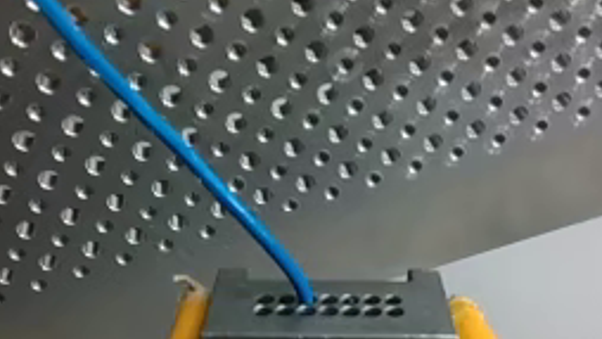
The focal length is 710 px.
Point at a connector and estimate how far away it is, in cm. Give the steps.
Location: (330, 328)
Edge pixels: (202, 330), (453, 330)
Size in pixels = 453 - 202 = 251 px
Real size: about 4.0 cm
Distance = focal length * real size / size in pixels = 710 * 4.0 / 251 = 11.3 cm
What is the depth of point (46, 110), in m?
0.278
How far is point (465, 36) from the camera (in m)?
0.292
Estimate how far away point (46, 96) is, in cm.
27.3
